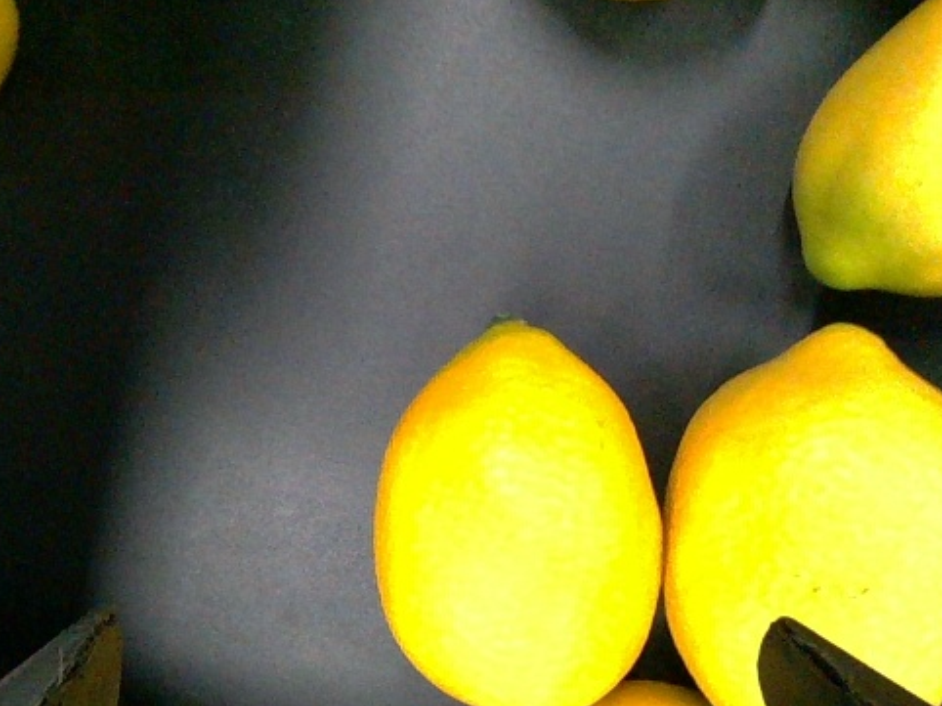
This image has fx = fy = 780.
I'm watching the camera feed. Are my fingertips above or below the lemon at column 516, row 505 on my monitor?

below

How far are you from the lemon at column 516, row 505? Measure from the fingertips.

about 53 mm

